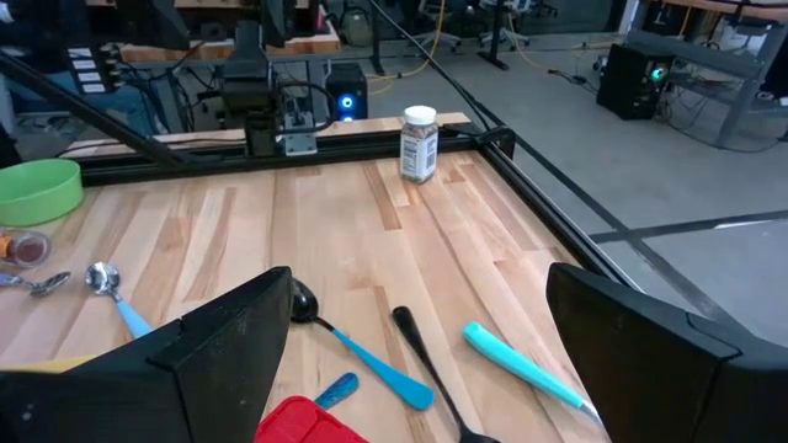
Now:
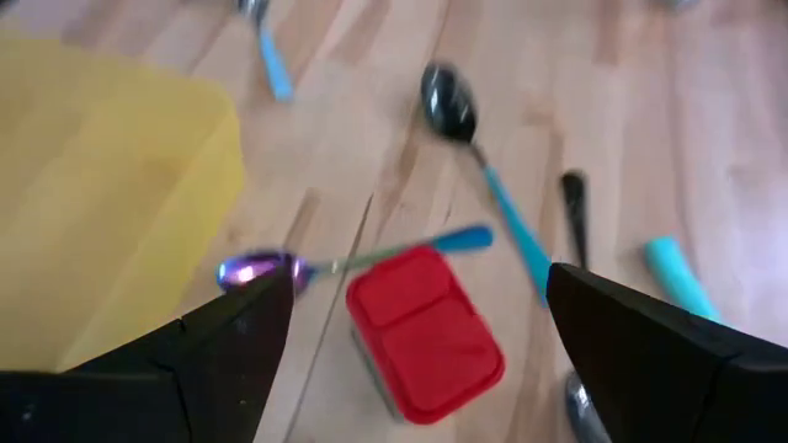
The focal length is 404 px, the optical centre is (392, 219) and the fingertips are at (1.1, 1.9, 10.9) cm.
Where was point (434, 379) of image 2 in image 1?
out of view
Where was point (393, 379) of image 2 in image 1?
out of view
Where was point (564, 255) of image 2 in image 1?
[414, 368]
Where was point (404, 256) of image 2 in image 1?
[279, 408]
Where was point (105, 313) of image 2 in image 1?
out of view
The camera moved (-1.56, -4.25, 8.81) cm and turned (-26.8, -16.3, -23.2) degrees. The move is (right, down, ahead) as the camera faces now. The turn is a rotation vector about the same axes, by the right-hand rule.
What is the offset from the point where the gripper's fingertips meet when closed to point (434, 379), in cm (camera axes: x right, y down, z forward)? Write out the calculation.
In image 1: out of view, so can't triangulate
Depth ≈ 15.5 cm
Right of the camera = (x − centre x) × depth ÷ focal length = (434 − 392) × 15.5 ÷ 404 = 1.6 cm
Down from the camera = (y − centre y) × depth ÷ focal length = (379 − 219) × 15.5 ÷ 404 = 6.1 cm
Offset = (right, down, depth) − fingertips = (1.6, 6.1, 15.5) − (1.1, 1.9, 10.9) = (0.5, 4.2, 4.6) cm
If I closed now, would that point be between the fingertips? no
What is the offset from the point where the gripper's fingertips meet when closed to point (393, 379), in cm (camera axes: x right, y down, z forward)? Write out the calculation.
In image 1: out of view, so can't triangulate
Depth ≈ 15.6 cm
Right of the camera = (x − centre x) × depth ÷ focal length = (393 − 392) × 15.6 ÷ 404 = 0.0 cm
Down from the camera = (y − centre y) × depth ÷ focal length = (379 − 219) × 15.6 ÷ 404 = 6.2 cm
Offset = (right, down, depth) − fingertips = (0.0, 6.2, 15.6) − (1.1, 1.9, 10.9) = (-1.1, 4.3, 4.7) cm
If I closed now, would that point be between the fingertips? no
